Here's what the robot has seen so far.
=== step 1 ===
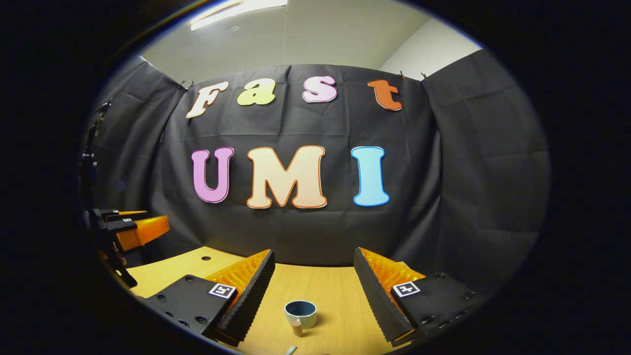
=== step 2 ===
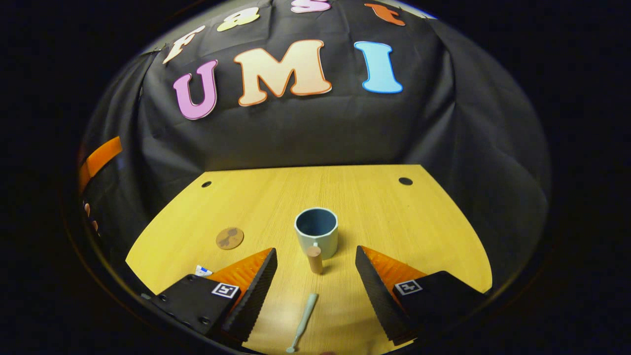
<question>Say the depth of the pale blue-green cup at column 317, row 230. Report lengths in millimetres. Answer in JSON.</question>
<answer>{"estimate_mm": 333}</answer>
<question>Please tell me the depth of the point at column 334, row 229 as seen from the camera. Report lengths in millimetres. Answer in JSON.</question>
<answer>{"estimate_mm": 254}</answer>
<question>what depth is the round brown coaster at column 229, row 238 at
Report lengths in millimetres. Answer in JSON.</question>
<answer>{"estimate_mm": 350}</answer>
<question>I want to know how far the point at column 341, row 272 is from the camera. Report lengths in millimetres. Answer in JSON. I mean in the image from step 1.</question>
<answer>{"estimate_mm": 584}</answer>
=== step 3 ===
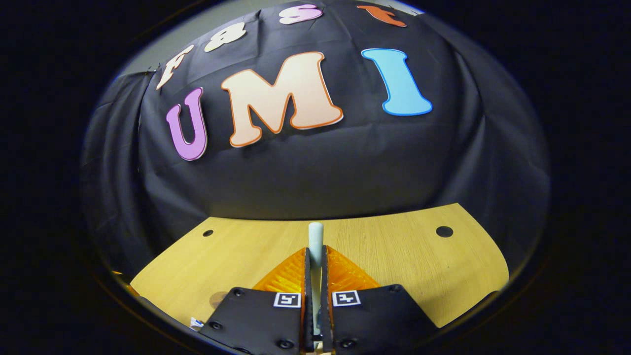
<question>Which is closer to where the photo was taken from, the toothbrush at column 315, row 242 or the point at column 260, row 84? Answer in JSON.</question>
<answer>{"estimate": "toothbrush at column 315, row 242"}</answer>
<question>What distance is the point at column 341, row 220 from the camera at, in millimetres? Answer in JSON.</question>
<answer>{"estimate_mm": 514}</answer>
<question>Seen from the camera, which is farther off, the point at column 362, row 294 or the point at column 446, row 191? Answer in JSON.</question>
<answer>{"estimate": "point at column 446, row 191"}</answer>
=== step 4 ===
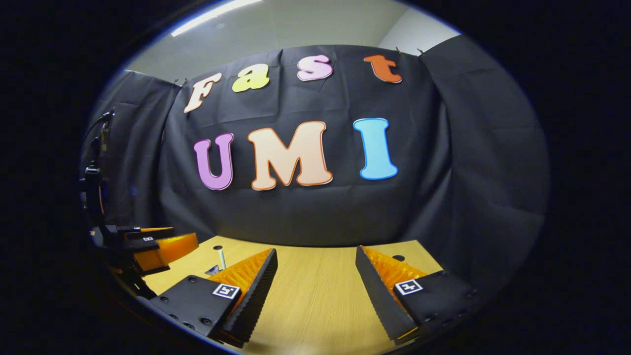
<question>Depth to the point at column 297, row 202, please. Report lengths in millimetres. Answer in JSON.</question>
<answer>{"estimate_mm": 707}</answer>
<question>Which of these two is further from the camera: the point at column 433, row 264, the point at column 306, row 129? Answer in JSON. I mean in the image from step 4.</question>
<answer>{"estimate": "point at column 306, row 129"}</answer>
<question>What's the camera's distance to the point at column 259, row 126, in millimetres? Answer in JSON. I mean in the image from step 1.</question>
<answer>{"estimate_mm": 690}</answer>
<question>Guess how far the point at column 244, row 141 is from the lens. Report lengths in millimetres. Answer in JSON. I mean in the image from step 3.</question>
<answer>{"estimate_mm": 463}</answer>
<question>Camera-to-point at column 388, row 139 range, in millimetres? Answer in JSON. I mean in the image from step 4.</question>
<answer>{"estimate_mm": 620}</answer>
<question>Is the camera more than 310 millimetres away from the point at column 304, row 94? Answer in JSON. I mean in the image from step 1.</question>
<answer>{"estimate": true}</answer>
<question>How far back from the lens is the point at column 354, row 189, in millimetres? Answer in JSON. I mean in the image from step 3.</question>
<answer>{"estimate_mm": 479}</answer>
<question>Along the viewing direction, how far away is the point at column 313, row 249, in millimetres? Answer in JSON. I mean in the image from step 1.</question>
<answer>{"estimate_mm": 668}</answer>
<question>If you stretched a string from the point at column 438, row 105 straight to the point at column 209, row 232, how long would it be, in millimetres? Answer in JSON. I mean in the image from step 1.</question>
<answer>{"estimate_mm": 1605}</answer>
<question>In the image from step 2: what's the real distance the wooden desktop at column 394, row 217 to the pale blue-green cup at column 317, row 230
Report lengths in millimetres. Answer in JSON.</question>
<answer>{"estimate_mm": 212}</answer>
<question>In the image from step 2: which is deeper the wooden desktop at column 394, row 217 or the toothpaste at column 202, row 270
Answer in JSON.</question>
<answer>{"estimate": "wooden desktop"}</answer>
